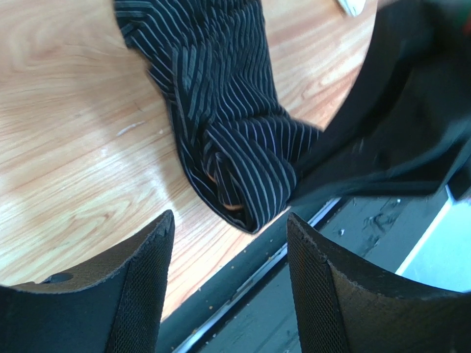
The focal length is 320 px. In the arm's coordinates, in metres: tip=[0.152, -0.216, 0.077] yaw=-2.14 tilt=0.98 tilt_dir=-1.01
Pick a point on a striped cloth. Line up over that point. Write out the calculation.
Striped cloth: at (199, 37)
Where the gripper would land: (172, 205)
Error right in the image ≈ 0.010 m
Error up in the image ≈ 0.106 m
Image right, in the arm's axes = (cos(yaw), sin(yaw)) = (cos(-2.14), sin(-2.14)) = (-0.539, -0.842)
Image up, in the arm's axes = (-sin(yaw), cos(yaw)) = (0.842, -0.539)
Move = error right × image right + error up × image up = 0.010 × (-0.539, -0.842) + 0.106 × (0.842, -0.539) = (0.084, -0.066) m
Goal = tip + move = (0.152, -0.216) + (0.084, -0.066) = (0.236, -0.282) m
Length of the move = √(0.084² + (-0.066)²) = 0.107 m
Lined up before moving (within 0.02 m)? 0.107 ≥ 0.02, so no
